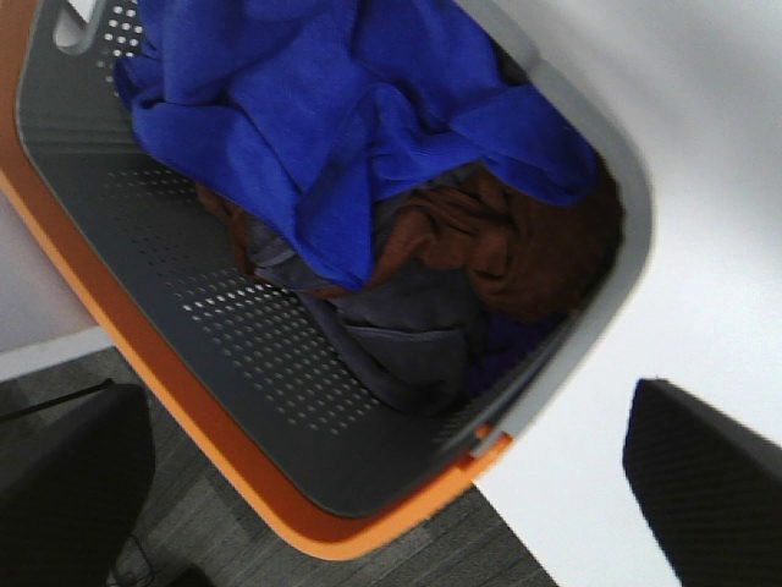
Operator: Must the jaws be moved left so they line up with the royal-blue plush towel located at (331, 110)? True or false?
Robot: True.
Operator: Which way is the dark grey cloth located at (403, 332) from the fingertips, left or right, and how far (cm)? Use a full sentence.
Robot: Measured sideways from the fingers, the position of the dark grey cloth located at (403, 332) is 1.4cm to the right.
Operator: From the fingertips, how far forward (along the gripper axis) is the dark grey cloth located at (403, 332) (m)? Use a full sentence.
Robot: To be level with the dark grey cloth located at (403, 332), the gripper must still advance 0.258m.
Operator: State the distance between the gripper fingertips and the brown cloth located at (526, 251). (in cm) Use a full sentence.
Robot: From the end effector fingertips to the brown cloth located at (526, 251) it is 27.3cm.
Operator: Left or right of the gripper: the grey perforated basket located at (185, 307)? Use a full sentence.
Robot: The grey perforated basket located at (185, 307) lies to the gripper's left.
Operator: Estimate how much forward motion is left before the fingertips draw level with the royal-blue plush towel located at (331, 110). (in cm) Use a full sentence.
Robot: Only counting the approach direction, the royal-blue plush towel located at (331, 110) is forward of the fingertip plane by 32.8cm.
